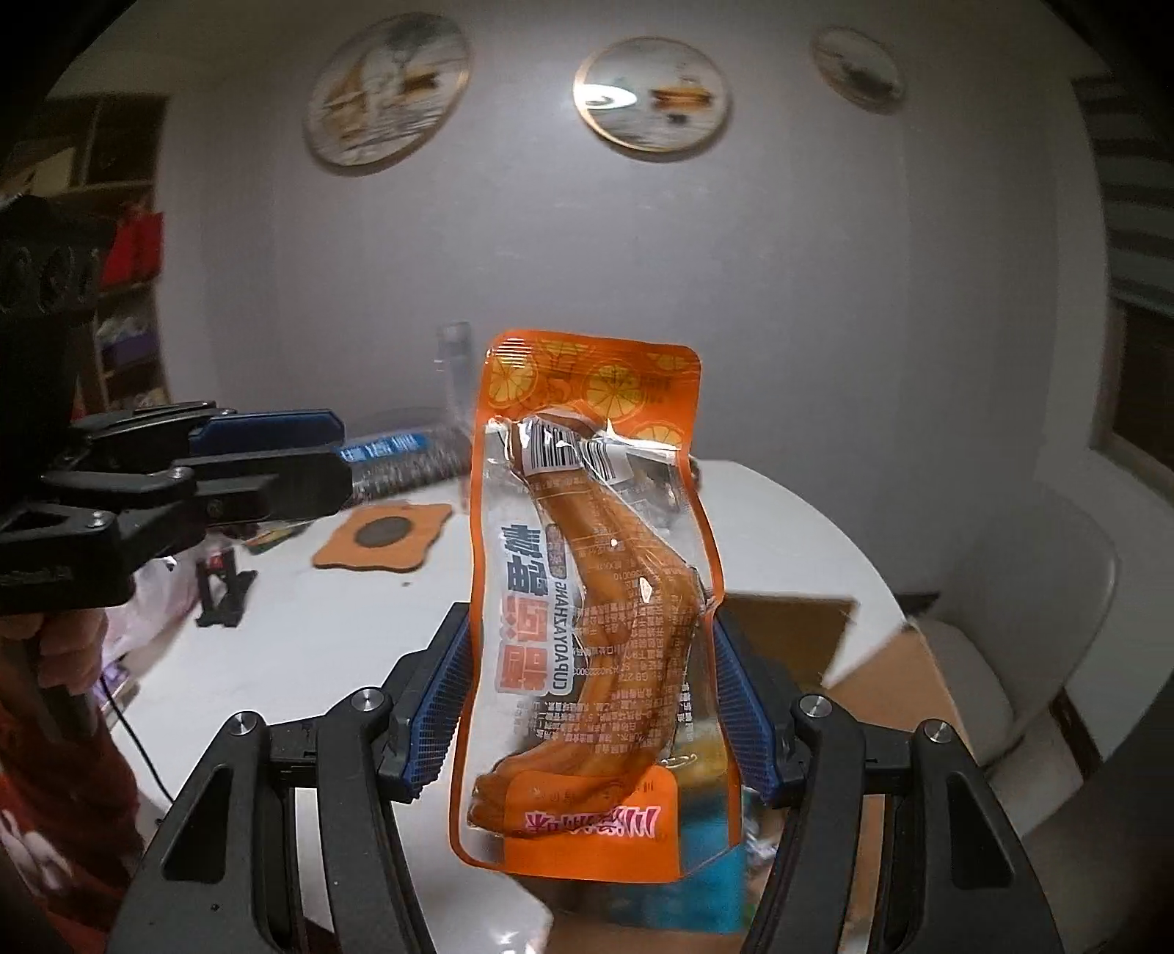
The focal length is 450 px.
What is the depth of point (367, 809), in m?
0.047
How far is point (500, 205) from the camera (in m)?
1.035
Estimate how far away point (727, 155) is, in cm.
90.1
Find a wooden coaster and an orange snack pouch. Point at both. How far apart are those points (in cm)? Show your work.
Wooden coaster: at (385, 534), depth ≈ 62.3 cm
Orange snack pouch: at (588, 737), depth ≈ 9.7 cm
Difference in the image plane ≈ 29.8 cm
Depth difference = 62.3 − 9.7 = 52.6 cm
Total distance = √(difference in the image plane² + depth difference²) = √(29.8² + 52.6²) = 60.5 cm
